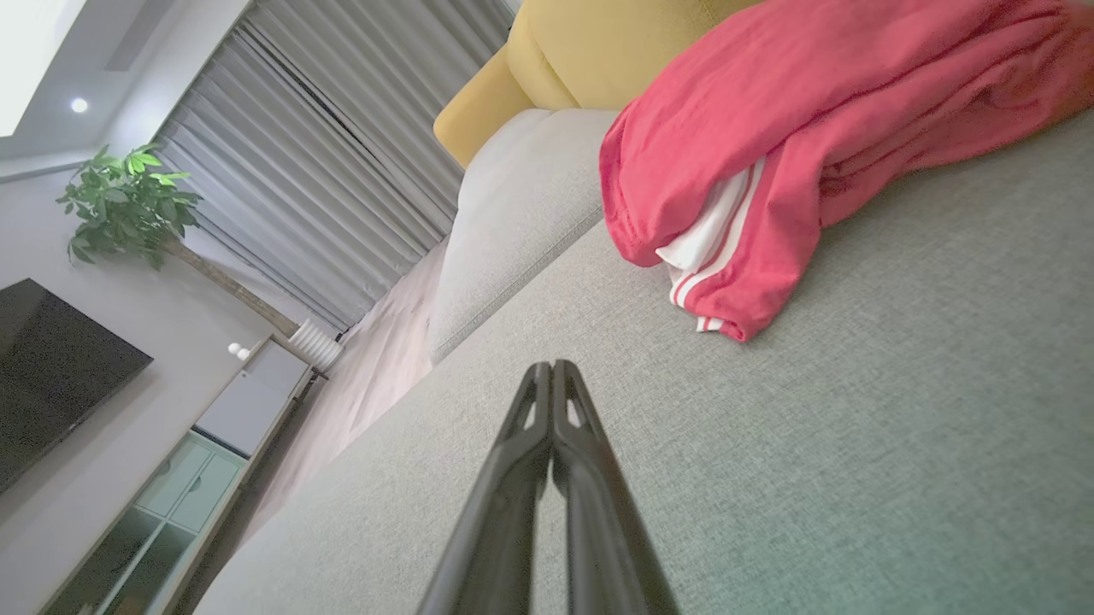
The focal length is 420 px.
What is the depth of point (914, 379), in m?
0.141
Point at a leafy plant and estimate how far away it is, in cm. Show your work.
Pixel: (128, 201)
Endpoints: (84, 260), (163, 166)
Span in pixels = √((163 - 84)² + (260 - 166)²) = 123 px
Physical span ≈ 77.9 cm
Depth = focal length · physical span / span in pixels = 420 · 77.9 / 123 = 266.0 cm
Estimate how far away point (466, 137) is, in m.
2.548
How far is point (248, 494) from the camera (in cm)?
242.2
